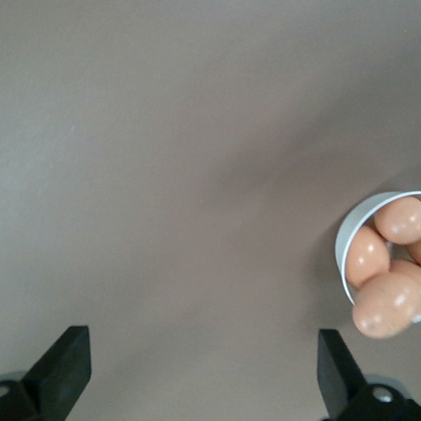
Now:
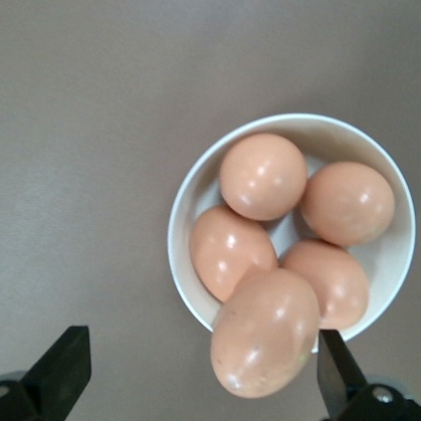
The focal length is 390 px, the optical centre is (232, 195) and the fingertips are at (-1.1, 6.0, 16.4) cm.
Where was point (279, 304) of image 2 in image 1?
[401, 292]
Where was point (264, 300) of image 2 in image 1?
[393, 288]
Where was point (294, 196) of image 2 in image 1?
[420, 236]
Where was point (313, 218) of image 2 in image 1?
out of view
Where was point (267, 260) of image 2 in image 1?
[386, 266]
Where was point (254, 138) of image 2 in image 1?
[410, 199]
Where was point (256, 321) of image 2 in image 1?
[386, 298]
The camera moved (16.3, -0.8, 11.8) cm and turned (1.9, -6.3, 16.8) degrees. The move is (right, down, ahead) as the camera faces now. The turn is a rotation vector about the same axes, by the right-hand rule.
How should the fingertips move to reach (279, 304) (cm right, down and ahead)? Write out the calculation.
Same point in image 1: (401, 292)
Lens distortion: small
Without the rotation = (401, 292) rotated by (-1.9, 6.3, -16.8) degrees = (480, 249)
Parallax in x = 480 − 279 = 201 px
Pixels from centre = 480 − 232 = 248 px
Depth = (focal length × move right − pixels from centre × move ahead) / parallax = (390 × 16.3 − 248 × 11.8) / 201 = (6357 − 2926.4) / 201 = 3430.6 / 201 = 17.1 cm
Right of the camera = (x − centre x) × depth / focal length = (279 − 232) × 17.1 / 390 = 2.1 cm
Down from the camera = (y − centre y) × depth / focal length = (304 − 195) × 17.1 / 390 = 4.8 cm
Offset = (right, down, depth) − fingertips = (2.1, 4.8, 17.1) − (-1.1, 6.0, 16.4) = (3.2, -1.2, 0.7) cm
Would the fingertips close on that exact spot? maybe
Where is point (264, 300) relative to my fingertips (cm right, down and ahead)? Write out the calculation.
Same point in image 1: (393, 288)
Lens distortion: small
Without the rotation = (393, 288) rotated by (-1.9, 6.3, -16.8) degrees = (470, 247)
Parallax in x = 470 − 264 = 206 px
Pixels from centre = 470 − 232 = 238 px
Depth = (focal length × move right − pixels from centre × move ahead) / parallax = (390 × 16.3 − 238 × 11.8) / 206 = (6357 − 2808.4) / 206 = 3548.6 / 206 = 17.2 cm
Right of the camera = (x − centre x) × depth / focal length = (264 − 232) × 17.2 / 390 = 1.4 cm
Down from the camera = (y − centre y) × depth / focal length = (300 − 195) × 17.2 / 390 = 4.6 cm
Offset = (right, down, depth) − fingertips = (1.4, 4.6, 17.2) − (-1.1, 6.0, 16.4) = (2.5, -1.4, 0.8) cm
Would the fingertips close on that exact spot? maybe
